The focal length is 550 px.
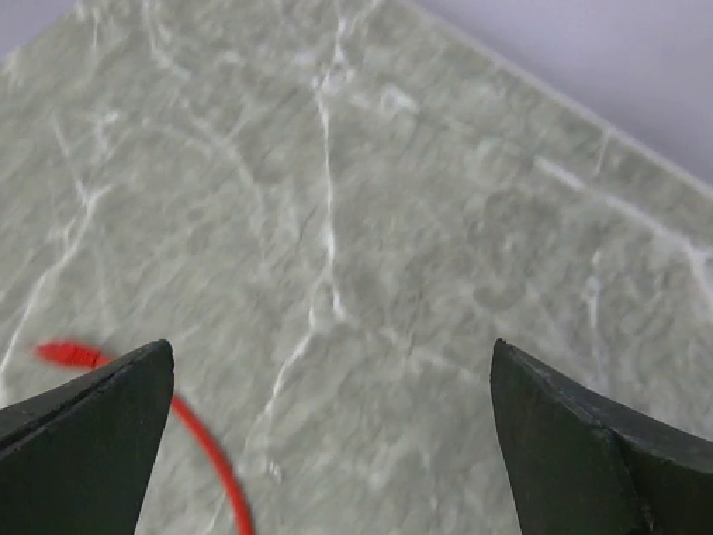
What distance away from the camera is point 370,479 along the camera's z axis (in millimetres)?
263

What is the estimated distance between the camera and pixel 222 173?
0.362 metres

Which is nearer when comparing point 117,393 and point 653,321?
point 117,393

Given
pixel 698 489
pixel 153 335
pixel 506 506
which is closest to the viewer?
pixel 698 489

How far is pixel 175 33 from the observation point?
43.1 cm

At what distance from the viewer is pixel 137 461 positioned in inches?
4.84

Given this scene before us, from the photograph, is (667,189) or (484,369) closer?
(484,369)

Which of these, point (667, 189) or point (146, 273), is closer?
point (667, 189)

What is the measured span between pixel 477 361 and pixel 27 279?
292mm

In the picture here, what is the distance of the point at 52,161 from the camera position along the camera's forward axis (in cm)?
40.0

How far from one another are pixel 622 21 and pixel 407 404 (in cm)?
22.4

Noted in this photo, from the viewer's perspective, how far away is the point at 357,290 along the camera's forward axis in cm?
30.6

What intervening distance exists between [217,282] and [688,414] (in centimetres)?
25.2

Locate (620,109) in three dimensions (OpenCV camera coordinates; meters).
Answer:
(0.151, -0.090, 0.320)

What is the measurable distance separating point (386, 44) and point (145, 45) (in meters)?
0.192

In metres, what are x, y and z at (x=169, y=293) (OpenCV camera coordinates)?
(-0.113, 0.016, 0.331)

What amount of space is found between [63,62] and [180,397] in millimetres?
309

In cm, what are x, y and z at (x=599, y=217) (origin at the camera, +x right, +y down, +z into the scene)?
(12.9, -2.6, 29.6)

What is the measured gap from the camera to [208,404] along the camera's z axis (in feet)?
0.970

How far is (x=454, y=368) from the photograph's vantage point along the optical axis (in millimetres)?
277

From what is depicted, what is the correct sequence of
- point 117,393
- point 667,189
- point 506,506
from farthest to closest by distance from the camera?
point 667,189
point 506,506
point 117,393

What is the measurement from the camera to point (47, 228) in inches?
14.71

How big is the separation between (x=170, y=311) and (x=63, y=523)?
0.794ft
